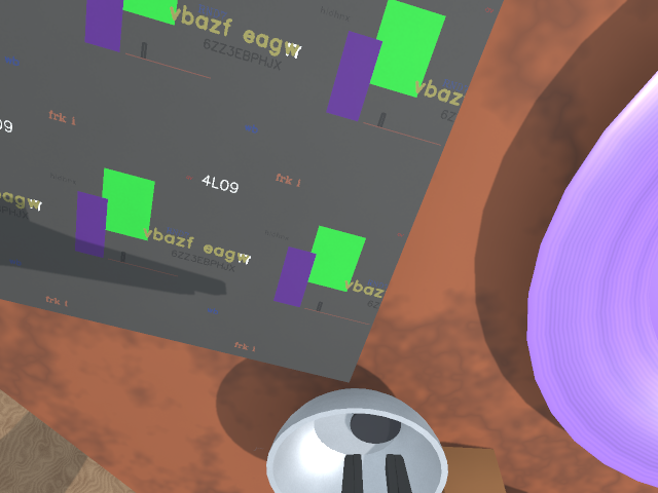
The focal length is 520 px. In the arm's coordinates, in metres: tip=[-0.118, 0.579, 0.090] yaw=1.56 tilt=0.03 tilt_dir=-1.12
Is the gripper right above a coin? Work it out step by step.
Coin: pixel (374, 427)
Where the gripper would land: (367, 321)
Gap right in the picture ~ 0.006 m
Gap up in the picture ~ -0.089 m
Picture right, in the arm's axes = (cos(yaw), sin(yaw)) = (cos(1.56), sin(1.56)) = (0.011, 1.000)
Picture up, in the arm's axes = (-sin(yaw), cos(yaw)) = (-1.000, 0.011)
Move = gap right * picture right + gap up * picture up = 0.006 * (0.011, 1.000) + (-0.089) * (-1.000, 0.011) = (0.089, 0.005) m
New position = tip + move = (-0.118, 0.579) + (0.089, 0.005) = (-0.029, 0.584) m
Distance to move = sqrt(0.089**2 + 0.005**2) = 0.089 m
Lined up (within 0.02 m)? 0.089 >= 0.02, so no
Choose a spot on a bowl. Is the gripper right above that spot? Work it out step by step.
Bowl: pixel (334, 438)
Where the gripper would land: (367, 321)
Gap right in the picture ~ -0.014 m
Gap up in the picture ~ -0.101 m
Picture right, in the arm's axes = (cos(yaw), sin(yaw)) = (cos(1.56), sin(1.56)) = (0.011, 1.000)
Picture up, in the arm's axes = (-sin(yaw), cos(yaw)) = (-1.000, 0.011)
Move = gap right * picture right + gap up * picture up = -0.014 * (0.011, 1.000) + (-0.101) * (-1.000, 0.011) = (0.101, -0.015) m
New position = tip + move = (-0.118, 0.579) + (0.101, -0.015) = (-0.017, 0.564) m
Distance to move = sqrt(0.101**2 + (-0.015)**2) = 0.102 m
Lined up (within 0.02 m)? 0.102 >= 0.02, so no
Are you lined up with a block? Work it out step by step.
Block: pixel (472, 470)
Where the gripper would land: (367, 321)
Gap right in the picture ~ 0.056 m
Gap up in the picture ~ -0.109 m
Picture right, in the arm's axes = (cos(yaw), sin(yaw)) = (cos(1.56), sin(1.56)) = (0.011, 1.000)
Picture up, in the arm's axes = (-sin(yaw), cos(yaw)) = (-1.000, 0.011)
Move = gap right * picture right + gap up * picture up = 0.056 * (0.011, 1.000) + (-0.109) * (-1.000, 0.011) = (0.110, 0.055) m
New position = tip + move = (-0.118, 0.579) + (0.110, 0.055) = (-0.008, 0.634) m
Distance to move = sqrt(0.110**2 + 0.055**2) = 0.123 m
Lined up (within 0.02 m)? 0.123 >= 0.02, so no
